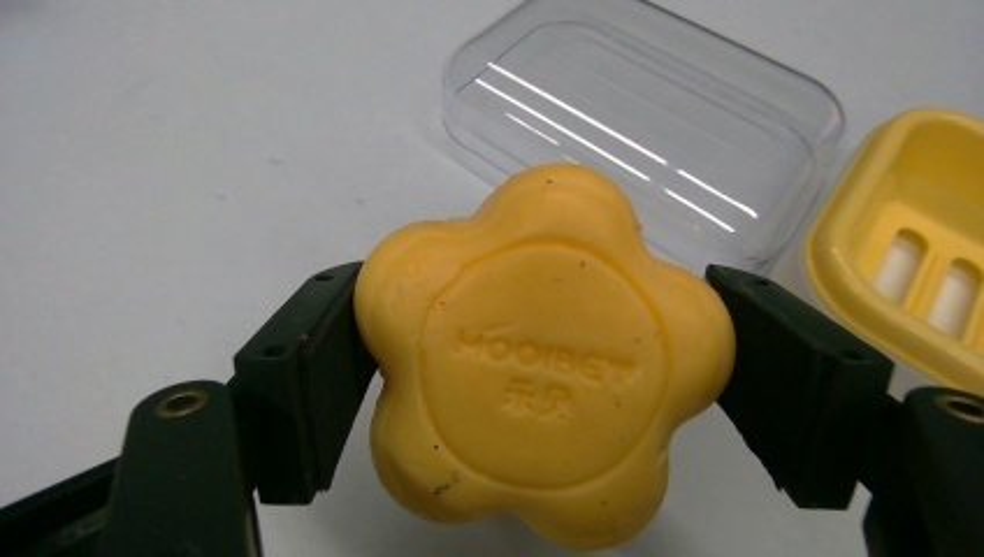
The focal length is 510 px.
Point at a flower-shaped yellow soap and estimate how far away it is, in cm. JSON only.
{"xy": [551, 340], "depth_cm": 6.8}
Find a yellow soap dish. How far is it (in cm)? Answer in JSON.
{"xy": [892, 254], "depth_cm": 16.4}
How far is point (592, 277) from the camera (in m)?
0.067
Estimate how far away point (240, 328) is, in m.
0.147
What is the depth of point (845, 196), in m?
0.137
